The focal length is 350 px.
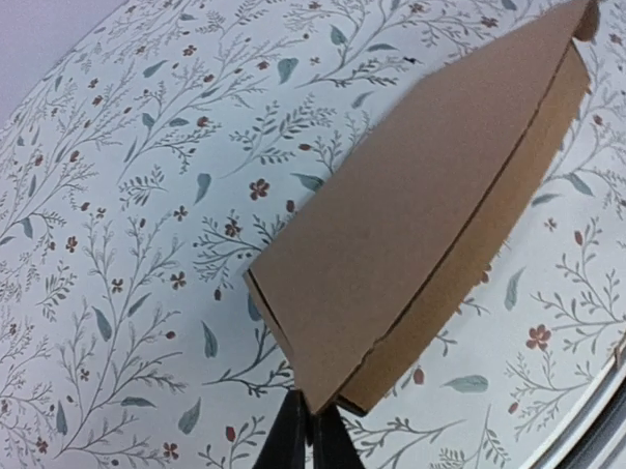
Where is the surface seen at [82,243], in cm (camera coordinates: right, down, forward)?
(-21.6, 1.0, 28.3)

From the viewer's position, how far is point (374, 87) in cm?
27.3

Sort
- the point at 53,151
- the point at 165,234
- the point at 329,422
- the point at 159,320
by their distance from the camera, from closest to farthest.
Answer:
the point at 329,422, the point at 159,320, the point at 165,234, the point at 53,151

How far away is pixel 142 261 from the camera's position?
265 mm

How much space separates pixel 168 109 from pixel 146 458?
31.1 centimetres

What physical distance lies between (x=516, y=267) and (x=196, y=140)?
27.3cm

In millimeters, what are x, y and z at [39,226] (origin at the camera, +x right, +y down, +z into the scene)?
(-295, -7, 303)

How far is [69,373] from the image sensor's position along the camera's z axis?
248 millimetres

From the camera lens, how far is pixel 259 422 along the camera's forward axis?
0.702 ft

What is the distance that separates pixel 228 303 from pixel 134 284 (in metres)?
0.088

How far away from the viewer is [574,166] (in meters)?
0.223

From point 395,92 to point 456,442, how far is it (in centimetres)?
26.4

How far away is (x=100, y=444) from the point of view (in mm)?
225

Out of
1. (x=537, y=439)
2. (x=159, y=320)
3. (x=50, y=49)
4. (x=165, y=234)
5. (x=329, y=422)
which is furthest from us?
(x=50, y=49)

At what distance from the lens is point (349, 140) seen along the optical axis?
0.262m

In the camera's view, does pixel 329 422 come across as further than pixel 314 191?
No

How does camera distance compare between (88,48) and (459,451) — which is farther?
(88,48)

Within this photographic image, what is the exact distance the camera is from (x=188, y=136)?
293 mm

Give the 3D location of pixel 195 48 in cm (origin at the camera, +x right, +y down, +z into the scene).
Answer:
(-12.7, -20.1, 33.1)

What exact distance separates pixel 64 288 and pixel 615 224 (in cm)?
47.5

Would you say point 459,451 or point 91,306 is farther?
point 91,306

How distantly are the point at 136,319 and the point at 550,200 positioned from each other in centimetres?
33.0

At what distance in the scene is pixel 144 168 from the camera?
293mm
